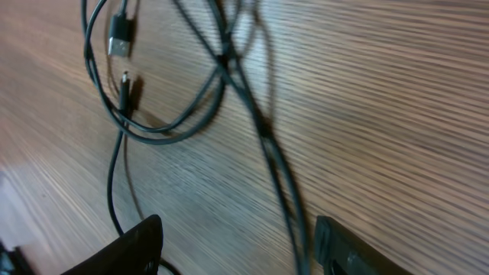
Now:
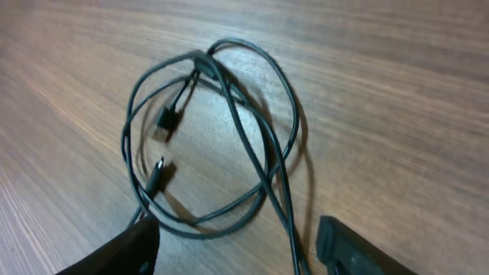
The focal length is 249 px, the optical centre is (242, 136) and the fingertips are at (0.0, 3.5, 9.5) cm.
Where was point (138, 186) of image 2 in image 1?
[113, 108]
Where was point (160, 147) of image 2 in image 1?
[124, 63]
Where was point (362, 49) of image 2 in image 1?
out of view
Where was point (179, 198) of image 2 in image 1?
[152, 110]
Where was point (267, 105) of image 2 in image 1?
out of view
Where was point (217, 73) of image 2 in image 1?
out of view
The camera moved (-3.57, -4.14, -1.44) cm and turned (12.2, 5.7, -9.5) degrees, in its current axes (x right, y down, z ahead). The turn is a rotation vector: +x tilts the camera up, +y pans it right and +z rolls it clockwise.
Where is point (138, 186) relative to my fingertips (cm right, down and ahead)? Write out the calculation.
Same point in image 1: (113, 108)
Lens distortion: small
Without the rotation = (113, 108) rotated by (-12.2, -5.7, 9.5) degrees = (84, 137)
Parallax in x = 84 - 138 = -54 px
Pixels from centre = 84 - 242 = -158 px
Depth = (focal length * move right - pixels from centre * move ahead) / parallax = (249 * (-3.57) - (-158) * (-1.44)) / (-54) = (-888.93 - 227.52) / (-54) = -1116.45 / (-54) = 20.7 cm
Right of the camera = (x - centre x) * depth / focal length = (138 - 242) * 20.7 / 249 = -8.6 cm
Down from the camera = (y - centre y) * depth / focal length = (186 - 136) * 20.7 / 249 = 4.2 cm
From the fingertips = (right, down, depth) - fingertips = (-8.6, 4.2, 20.7) - (0.0, 3.5, 9.5) = (-8.6, 0.7, 11.2) cm
Between the fingers? no
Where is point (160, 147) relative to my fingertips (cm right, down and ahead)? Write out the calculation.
Same point in image 1: (124, 63)
Lens distortion: small
Without the rotation = (124, 63) rotated by (-12.2, -5.7, 9.5) degrees = (108, 95)
Parallax in x = 108 - 160 = -52 px
Pixels from centre = 108 - 242 = -134 px
Depth = (focal length * move right - pixels from centre * move ahead) / parallax = (249 * (-3.57) - (-134) * (-1.44)) / (-52) = (-888.93 - 192.96) / (-52) = -1081.89 / (-52) = 20.8 cm
Right of the camera = (x - centre x) * depth / focal length = (160 - 242) * 20.8 / 249 = -6.8 cm
Down from the camera = (y - centre y) * depth / focal length = (147 - 136) * 20.8 / 249 = 0.9 cm
From the fingertips = (right, down, depth) - fingertips = (-6.8, 0.9, 20.8) - (0.0, 3.5, 9.5) = (-6.8, -2.6, 11.3) cm
Between the fingers? no
